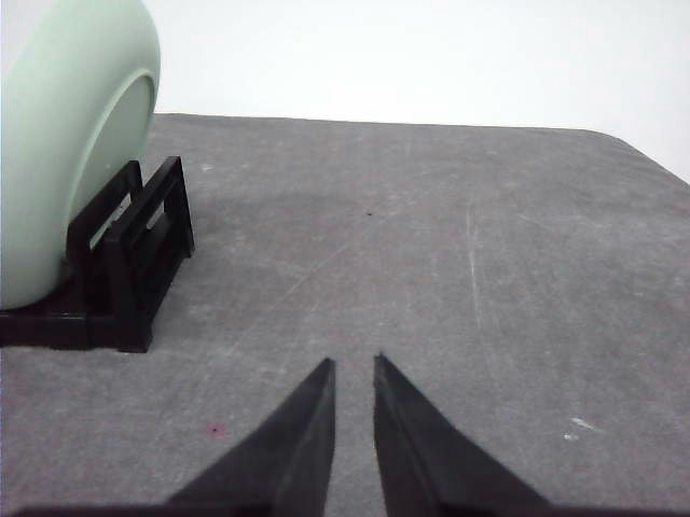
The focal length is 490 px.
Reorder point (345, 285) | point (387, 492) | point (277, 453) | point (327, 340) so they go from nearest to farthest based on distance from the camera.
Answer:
point (277, 453)
point (387, 492)
point (327, 340)
point (345, 285)

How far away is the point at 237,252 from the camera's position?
0.39m

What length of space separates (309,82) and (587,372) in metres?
0.53

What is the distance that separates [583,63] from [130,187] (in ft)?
2.03

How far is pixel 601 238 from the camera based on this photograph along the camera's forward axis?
1.450 ft

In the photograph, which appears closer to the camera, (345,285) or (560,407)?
(560,407)

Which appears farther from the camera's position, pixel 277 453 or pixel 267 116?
pixel 267 116

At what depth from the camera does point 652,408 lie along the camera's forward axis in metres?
0.28

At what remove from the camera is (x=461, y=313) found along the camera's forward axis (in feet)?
1.11

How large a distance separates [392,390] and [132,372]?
8.75 inches

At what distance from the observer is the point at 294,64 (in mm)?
662

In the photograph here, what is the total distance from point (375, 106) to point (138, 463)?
576 mm

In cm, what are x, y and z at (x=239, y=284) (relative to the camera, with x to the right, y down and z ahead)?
(-8.3, 2.0, 35.2)

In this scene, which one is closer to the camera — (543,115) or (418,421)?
(418,421)

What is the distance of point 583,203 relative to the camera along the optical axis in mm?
505

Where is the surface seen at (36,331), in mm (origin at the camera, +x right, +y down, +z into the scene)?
(-183, 43, 282)

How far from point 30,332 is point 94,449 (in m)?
0.09

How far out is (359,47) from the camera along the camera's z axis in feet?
2.15

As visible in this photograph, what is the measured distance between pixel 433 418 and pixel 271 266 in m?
0.29

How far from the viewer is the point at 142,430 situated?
245mm

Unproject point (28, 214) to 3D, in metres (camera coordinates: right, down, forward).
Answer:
(-0.144, -0.019, 0.216)

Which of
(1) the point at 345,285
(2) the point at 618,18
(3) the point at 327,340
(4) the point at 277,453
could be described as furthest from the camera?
(2) the point at 618,18

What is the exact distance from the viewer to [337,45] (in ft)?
2.14
